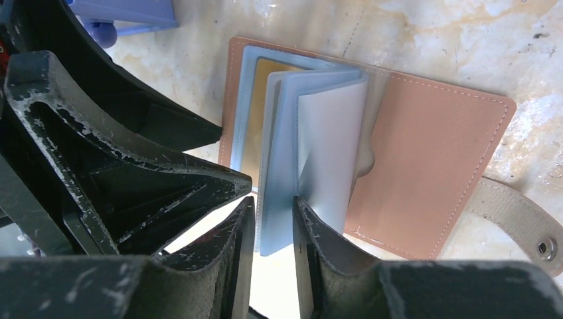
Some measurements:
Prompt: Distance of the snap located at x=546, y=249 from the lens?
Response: 14.9 cm.

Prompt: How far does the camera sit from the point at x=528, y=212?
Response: 14.7 cm.

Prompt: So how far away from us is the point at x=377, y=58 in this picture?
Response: 15.6 cm.

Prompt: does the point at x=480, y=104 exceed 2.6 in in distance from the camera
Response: Yes.

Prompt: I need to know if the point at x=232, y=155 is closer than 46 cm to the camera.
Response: Yes.

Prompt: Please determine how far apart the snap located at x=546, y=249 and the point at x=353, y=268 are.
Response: 15.1 cm.

